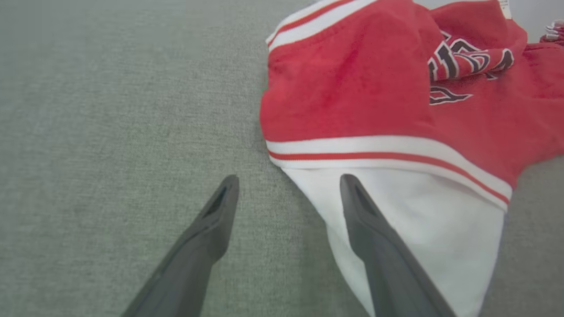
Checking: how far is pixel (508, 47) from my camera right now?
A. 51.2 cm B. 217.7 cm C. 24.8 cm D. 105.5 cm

C

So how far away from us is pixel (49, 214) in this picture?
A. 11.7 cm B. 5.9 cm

A

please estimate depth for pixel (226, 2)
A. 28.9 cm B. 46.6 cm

A

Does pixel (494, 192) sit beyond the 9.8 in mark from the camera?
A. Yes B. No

B

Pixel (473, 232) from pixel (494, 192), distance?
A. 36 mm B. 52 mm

A

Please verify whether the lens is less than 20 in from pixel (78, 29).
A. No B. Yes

B

